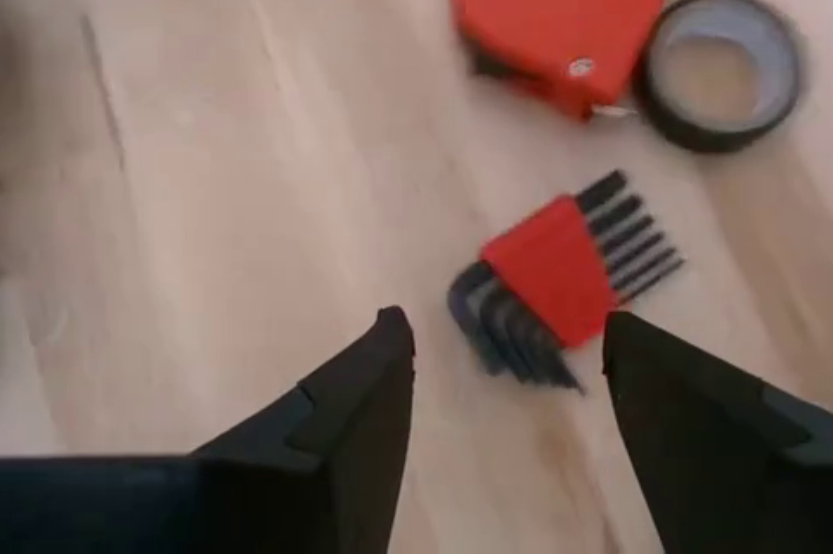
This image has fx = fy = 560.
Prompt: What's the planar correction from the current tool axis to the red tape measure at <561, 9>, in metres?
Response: 0.015 m right, 0.061 m up.

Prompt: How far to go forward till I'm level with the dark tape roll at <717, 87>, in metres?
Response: About 0.070 m.

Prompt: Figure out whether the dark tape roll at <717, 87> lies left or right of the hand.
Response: Right.

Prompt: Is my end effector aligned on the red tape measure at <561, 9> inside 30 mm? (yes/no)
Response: No.

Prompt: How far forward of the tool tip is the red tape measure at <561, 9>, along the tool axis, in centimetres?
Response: About 6.2 cm.

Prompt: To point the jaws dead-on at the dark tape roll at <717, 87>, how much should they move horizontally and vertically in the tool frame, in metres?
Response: 0.063 m right, 0.041 m up.

